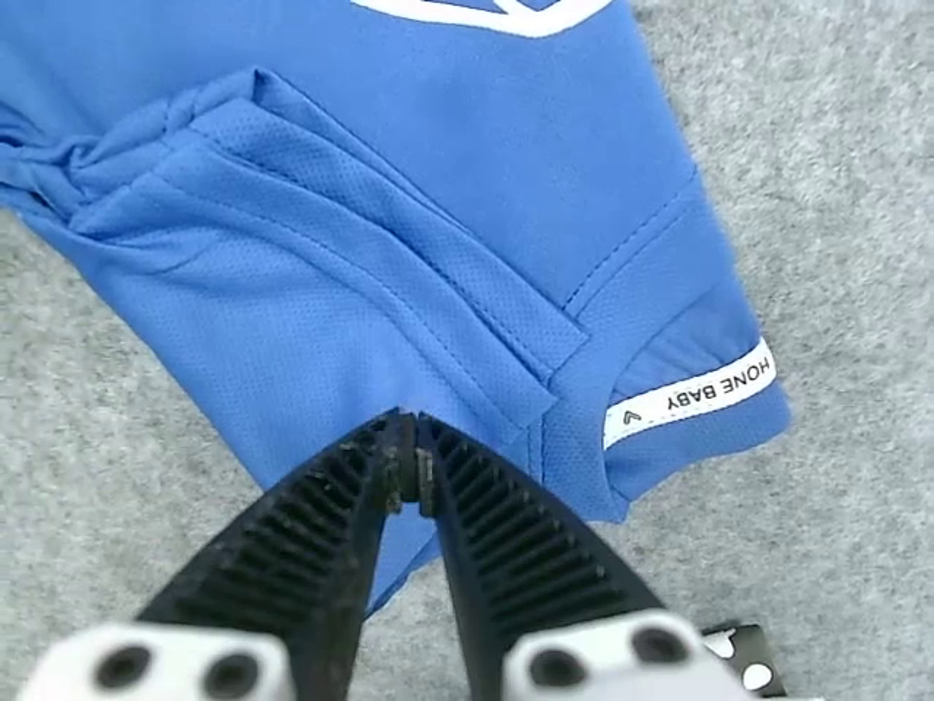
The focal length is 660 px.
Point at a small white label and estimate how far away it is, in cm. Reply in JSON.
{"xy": [686, 395], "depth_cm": 17.5}
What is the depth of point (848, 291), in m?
0.176
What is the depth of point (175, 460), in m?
0.191
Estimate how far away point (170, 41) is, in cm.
14.7
